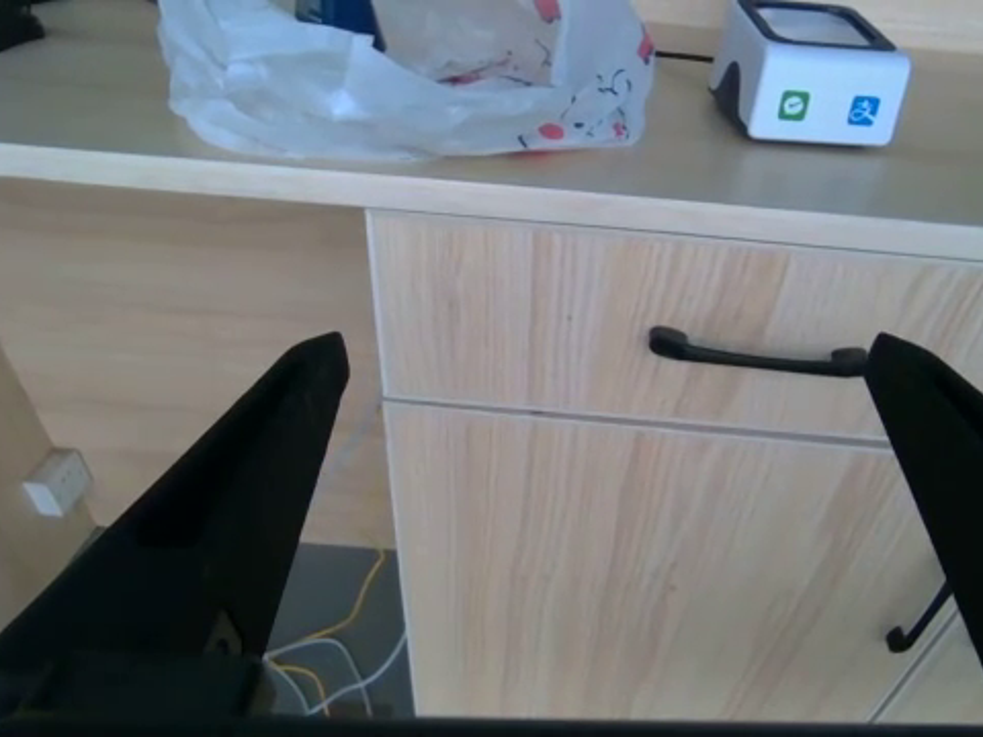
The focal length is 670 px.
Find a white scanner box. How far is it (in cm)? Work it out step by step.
Pixel: (811, 72)
Edge pixels: (714, 67), (908, 78)
Size in pixels = sqrt((908 - 714)**2 + (78 - 67)**2) = 194 px
Actual size ~ 12.6 cm
Distance from the camera = focal length * actual size / size in pixels = 670 * 12.6 / 194 = 43.5 cm
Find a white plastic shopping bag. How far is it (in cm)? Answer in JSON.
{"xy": [392, 103], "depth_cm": 27.8}
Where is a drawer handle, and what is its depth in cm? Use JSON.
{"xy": [670, 344], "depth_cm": 38.5}
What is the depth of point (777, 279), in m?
0.369
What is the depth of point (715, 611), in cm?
56.1
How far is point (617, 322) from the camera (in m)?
0.390
